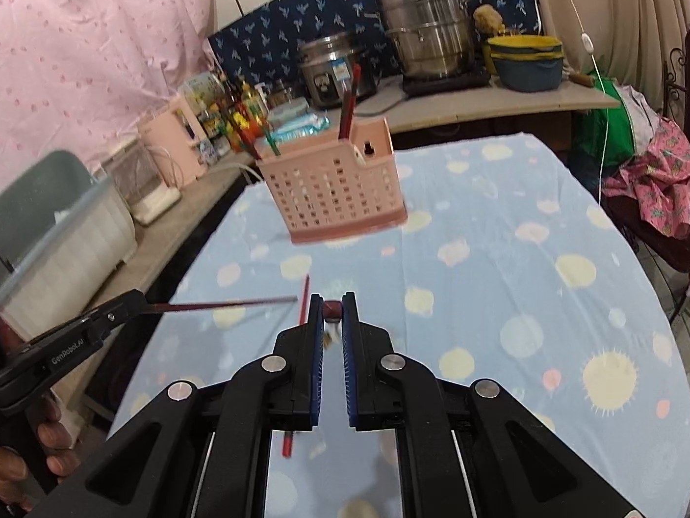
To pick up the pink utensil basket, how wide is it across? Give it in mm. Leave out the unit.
179
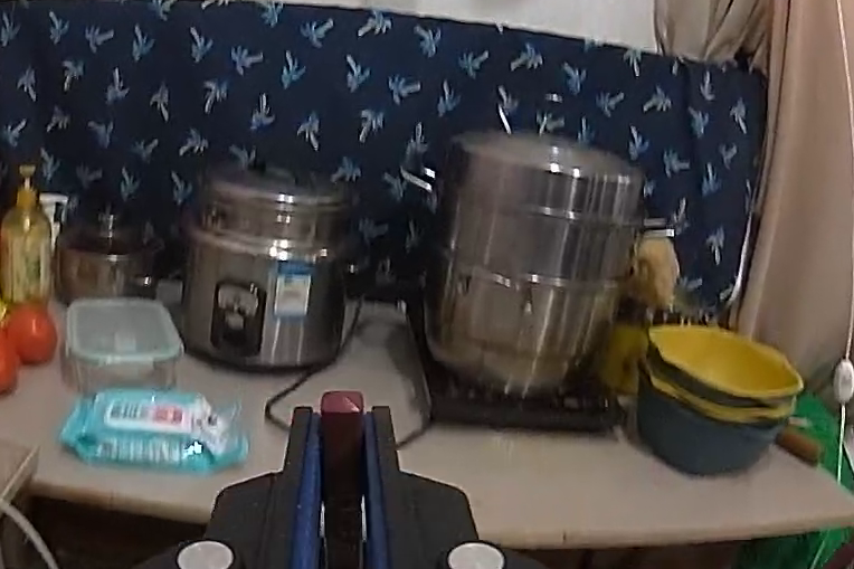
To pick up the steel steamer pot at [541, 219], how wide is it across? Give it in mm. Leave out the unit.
251
